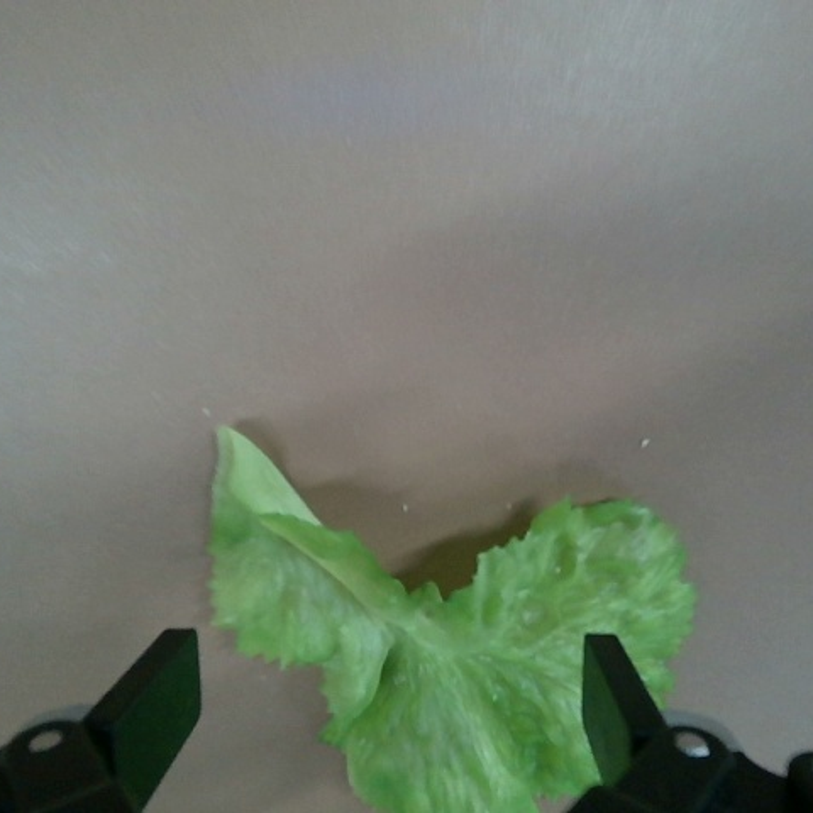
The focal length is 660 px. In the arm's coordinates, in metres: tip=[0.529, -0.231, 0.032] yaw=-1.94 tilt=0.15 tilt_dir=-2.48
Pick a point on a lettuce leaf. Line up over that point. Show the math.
Lettuce leaf: pixel (456, 693)
Going straight down, the gripper lands at: (391, 616)
Error right in the picture ≈ 0.020 m
Error up in the picture ≈ -0.032 m
Picture right, in the arm's axes = (cos(yaw), sin(yaw)) = (cos(-1.94), sin(-1.94)) = (-0.361, -0.933)
Picture up, in the arm's axes = (-sin(yaw), cos(yaw)) = (0.933, -0.361)
Move = error right × picture right + error up × picture up = 0.020 × (-0.361, -0.933) + (-0.032) × (0.933, -0.361) = (-0.037, -0.007) m
Target = tip + move = (0.529, -0.231) + (-0.037, -0.007) = (0.492, -0.238) m
Distance to move = √((-0.037)² + (-0.007)²) = 0.038 m
Lined up before moving (within 0.02 m)? 0.038 ≥ 0.02, so no
